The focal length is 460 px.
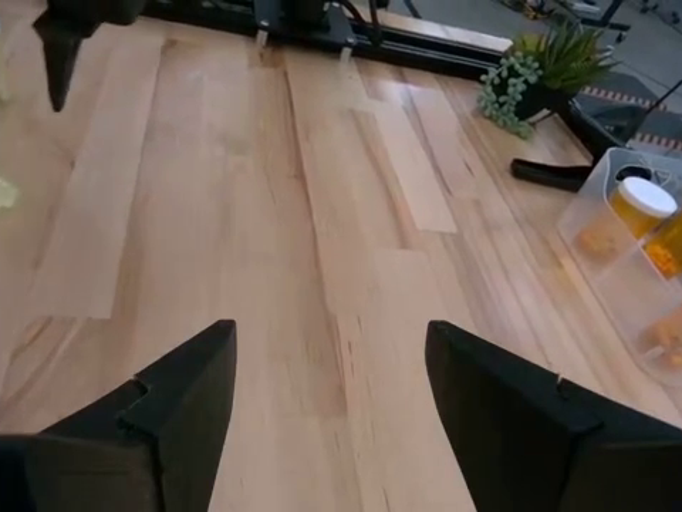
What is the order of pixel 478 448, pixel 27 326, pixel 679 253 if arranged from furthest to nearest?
pixel 679 253 > pixel 27 326 > pixel 478 448

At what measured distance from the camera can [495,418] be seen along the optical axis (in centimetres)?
8.0

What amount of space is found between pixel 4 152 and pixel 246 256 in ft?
0.645

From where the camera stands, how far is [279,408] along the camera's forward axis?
0.847 ft

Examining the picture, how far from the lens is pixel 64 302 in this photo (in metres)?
0.257

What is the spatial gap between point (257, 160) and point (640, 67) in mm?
4301

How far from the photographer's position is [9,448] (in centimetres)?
3.2

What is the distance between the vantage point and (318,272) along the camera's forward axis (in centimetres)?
33.5

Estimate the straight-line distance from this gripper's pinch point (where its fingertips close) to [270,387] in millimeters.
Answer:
171

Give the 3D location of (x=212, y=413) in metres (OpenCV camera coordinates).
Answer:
(-0.023, 0.028, 0.081)

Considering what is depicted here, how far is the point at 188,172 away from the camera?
362mm

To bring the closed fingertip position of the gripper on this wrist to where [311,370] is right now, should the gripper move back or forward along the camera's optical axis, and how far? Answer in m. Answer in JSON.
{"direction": "forward", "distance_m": 0.172}

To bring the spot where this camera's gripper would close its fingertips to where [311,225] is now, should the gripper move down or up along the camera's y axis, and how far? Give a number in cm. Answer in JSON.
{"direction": "up", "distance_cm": 4.4}

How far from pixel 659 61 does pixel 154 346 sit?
191.29 inches

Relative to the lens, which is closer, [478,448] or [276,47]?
[478,448]

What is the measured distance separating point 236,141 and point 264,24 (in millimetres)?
211

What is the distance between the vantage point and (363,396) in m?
0.281

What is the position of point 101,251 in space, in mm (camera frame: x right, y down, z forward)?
(-158, -3, 288)

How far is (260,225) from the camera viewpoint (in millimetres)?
348

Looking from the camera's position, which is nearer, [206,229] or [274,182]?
[206,229]

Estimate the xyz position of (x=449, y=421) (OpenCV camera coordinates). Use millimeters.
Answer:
(22, 34, 96)

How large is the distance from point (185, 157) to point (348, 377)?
225mm

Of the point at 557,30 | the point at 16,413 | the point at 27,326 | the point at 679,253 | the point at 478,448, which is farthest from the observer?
the point at 557,30

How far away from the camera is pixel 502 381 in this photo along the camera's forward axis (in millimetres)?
77

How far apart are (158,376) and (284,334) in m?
0.222

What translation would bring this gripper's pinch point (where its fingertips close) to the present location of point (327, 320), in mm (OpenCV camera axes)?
(-10, 24, 200)

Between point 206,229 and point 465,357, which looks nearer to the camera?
point 465,357
